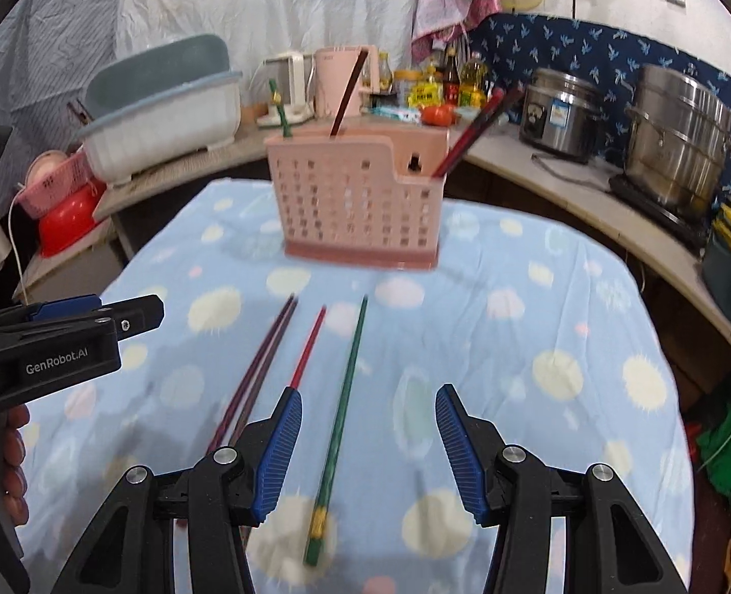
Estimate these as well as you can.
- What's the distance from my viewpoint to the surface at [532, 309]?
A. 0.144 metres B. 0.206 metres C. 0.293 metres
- C. 0.293 metres
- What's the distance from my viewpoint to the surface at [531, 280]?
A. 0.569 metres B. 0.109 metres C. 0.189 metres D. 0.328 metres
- D. 0.328 metres
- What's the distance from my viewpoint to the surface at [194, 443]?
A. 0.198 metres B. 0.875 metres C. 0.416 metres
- A. 0.198 metres
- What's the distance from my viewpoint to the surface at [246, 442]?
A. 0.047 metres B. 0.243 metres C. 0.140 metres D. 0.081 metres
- D. 0.081 metres
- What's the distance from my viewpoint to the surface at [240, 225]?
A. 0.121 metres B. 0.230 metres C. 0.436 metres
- C. 0.436 metres
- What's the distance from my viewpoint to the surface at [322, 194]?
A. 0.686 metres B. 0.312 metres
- B. 0.312 metres
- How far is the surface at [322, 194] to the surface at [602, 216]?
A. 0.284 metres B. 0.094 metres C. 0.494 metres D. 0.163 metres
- C. 0.494 metres
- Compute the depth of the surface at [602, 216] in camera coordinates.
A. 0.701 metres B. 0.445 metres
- B. 0.445 metres
